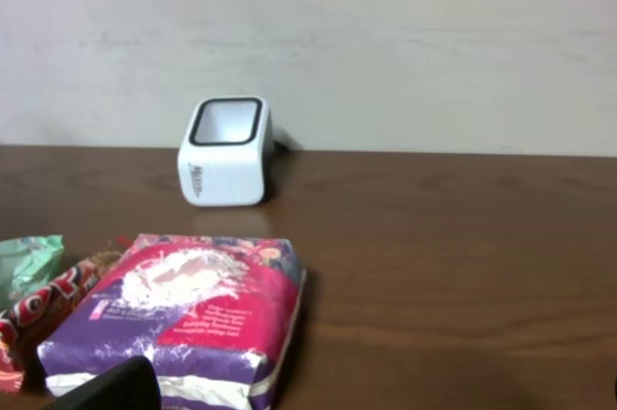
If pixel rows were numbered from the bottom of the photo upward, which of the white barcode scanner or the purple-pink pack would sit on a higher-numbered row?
the white barcode scanner
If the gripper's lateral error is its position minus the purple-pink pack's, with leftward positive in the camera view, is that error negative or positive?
negative
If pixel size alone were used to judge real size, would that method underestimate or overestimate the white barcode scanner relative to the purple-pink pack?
underestimate
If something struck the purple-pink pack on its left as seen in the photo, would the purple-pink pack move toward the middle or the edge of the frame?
the middle
